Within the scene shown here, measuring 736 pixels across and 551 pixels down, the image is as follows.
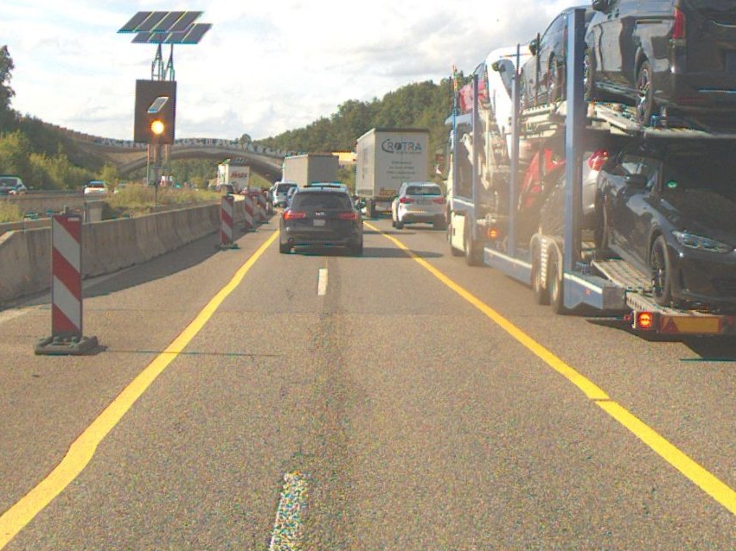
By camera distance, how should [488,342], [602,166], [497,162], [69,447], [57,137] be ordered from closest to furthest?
[69,447] < [57,137] < [488,342] < [602,166] < [497,162]

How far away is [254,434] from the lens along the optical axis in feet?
28.2

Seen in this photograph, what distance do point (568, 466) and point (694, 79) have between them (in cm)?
604

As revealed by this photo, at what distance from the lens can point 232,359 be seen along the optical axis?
484 inches

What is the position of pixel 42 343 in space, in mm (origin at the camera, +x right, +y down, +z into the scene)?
(-2942, 580, 12681)

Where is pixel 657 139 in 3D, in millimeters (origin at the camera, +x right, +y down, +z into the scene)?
(3121, -1394, 14991)

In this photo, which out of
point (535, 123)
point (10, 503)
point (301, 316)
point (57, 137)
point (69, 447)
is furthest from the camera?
point (535, 123)

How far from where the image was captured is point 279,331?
14.7m

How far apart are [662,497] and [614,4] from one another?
10.1 meters

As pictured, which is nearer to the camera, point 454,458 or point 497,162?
point 454,458

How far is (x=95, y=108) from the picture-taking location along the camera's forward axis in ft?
41.7

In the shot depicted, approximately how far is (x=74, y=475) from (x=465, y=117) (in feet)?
68.6

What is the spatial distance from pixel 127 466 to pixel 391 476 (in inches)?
56.6

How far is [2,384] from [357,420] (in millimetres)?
3095

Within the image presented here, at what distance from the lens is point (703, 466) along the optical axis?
7831 mm

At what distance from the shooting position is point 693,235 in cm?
1270

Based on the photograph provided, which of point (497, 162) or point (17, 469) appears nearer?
point (17, 469)

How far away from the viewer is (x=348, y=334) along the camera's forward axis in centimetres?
1447

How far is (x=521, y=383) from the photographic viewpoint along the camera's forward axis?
11022mm

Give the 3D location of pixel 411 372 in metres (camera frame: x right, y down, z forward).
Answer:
(0.36, 0.76, 11.56)

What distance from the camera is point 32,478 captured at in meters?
7.33

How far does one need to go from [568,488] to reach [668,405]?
3051 millimetres

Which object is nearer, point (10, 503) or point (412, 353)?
point (10, 503)
